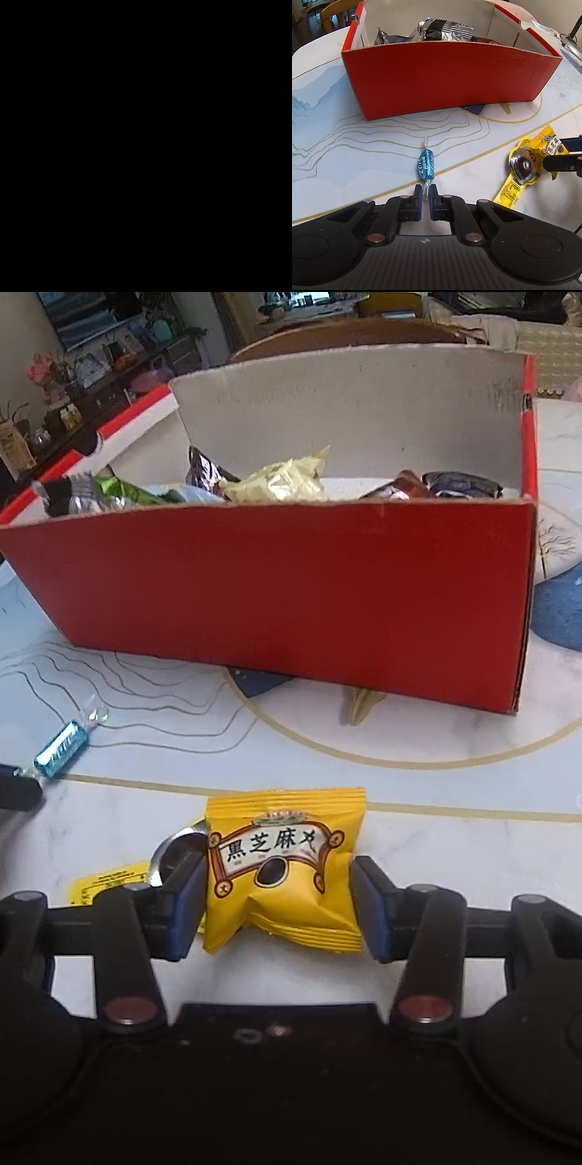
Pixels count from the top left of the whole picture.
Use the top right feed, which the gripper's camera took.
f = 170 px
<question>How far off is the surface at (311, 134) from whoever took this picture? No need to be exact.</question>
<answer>Close to 0.19 meters.</answer>
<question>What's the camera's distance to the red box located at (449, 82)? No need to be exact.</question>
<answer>The red box located at (449, 82) sits about 0.18 meters away.</answer>
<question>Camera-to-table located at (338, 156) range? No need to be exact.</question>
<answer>It's 0.18 meters away.</answer>
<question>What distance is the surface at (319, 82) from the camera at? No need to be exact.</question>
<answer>Depth: 0.23 meters.</answer>
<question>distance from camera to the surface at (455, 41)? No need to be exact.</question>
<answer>About 0.12 meters.</answer>
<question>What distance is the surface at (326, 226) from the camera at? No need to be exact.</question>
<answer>It's about 0.06 meters away.</answer>
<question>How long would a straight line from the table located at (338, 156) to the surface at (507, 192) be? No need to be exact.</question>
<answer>Estimated: 0.20 meters.</answer>
